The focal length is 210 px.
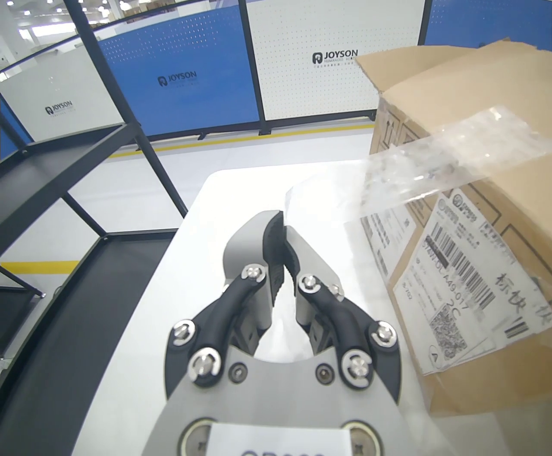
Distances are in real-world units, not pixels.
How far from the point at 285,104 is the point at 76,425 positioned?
261.1 centimetres

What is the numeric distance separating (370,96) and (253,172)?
2.345 meters

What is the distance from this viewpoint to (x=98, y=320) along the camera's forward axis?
501 mm

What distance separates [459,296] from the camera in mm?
110

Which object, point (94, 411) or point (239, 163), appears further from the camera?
point (239, 163)

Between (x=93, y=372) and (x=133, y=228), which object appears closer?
(x=93, y=372)

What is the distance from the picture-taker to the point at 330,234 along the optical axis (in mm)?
295

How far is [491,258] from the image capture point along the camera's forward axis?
8.7cm

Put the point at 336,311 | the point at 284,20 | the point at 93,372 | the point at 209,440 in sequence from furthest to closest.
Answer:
1. the point at 284,20
2. the point at 93,372
3. the point at 336,311
4. the point at 209,440

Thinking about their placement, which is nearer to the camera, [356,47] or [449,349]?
[449,349]

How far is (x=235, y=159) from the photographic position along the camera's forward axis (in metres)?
2.042

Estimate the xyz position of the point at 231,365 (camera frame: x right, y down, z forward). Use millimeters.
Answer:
(-15, 41, 61)

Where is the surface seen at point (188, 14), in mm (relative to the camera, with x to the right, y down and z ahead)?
(-823, -1900, 1688)

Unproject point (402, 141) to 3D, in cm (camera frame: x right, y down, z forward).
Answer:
(10.2, -7.3, 17.1)

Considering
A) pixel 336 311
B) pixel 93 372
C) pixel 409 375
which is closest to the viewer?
pixel 336 311

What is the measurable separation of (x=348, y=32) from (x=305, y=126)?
935 millimetres

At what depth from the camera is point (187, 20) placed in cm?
171.5

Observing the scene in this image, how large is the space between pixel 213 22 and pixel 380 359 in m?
2.598

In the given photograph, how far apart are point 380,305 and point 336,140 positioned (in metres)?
2.171

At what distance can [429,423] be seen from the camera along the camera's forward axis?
0.145 metres

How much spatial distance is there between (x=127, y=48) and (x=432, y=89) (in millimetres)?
2841

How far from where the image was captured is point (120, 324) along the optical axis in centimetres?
48.9

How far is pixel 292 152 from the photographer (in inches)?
80.26
